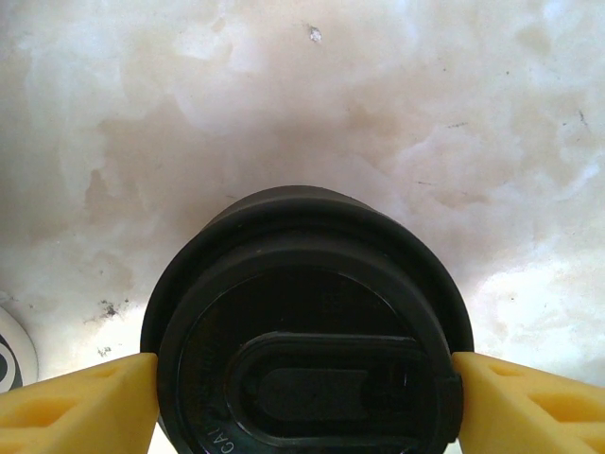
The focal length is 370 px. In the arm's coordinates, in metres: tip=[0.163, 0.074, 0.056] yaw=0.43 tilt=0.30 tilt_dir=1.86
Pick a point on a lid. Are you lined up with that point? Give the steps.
Lid: at (302, 303)
Spot straight below the gripper: (305, 371)
Offset right in the image ≈ 0.000 m
Offset up in the image ≈ 0.021 m
Image right, in the arm's axes = (cos(yaw), sin(yaw)) = (cos(0.43), sin(0.43)) = (0.909, 0.417)
Image up, in the arm's axes = (-sin(yaw), cos(yaw)) = (-0.417, 0.909)
Move = offset right × image right + offset up × image up = 0.000 × (0.909, 0.417) + 0.021 × (-0.417, 0.909) = (-0.009, 0.019) m
Goal = tip + move = (0.163, 0.074) + (-0.009, 0.019) = (0.154, 0.093) m
Distance to move = √((-0.009)² + 0.019²) = 0.021 m
Lined up (within 0.02 m)? 0.021 ≥ 0.02, so no
